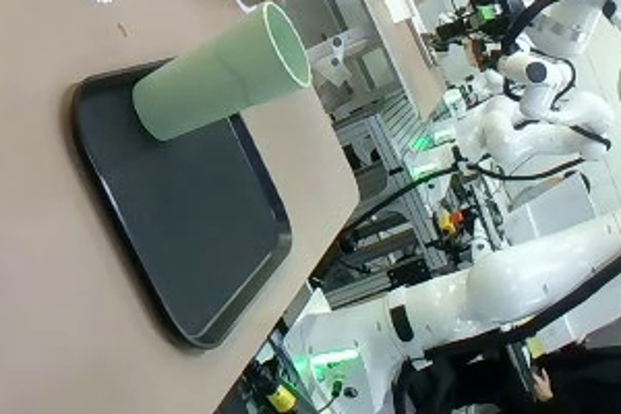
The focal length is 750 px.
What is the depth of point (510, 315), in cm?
110.0
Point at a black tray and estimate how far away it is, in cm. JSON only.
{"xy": [195, 208], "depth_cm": 74.2}
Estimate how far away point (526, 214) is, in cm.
281.2
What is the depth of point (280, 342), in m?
1.143
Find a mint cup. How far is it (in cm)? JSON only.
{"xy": [255, 63], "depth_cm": 64.6}
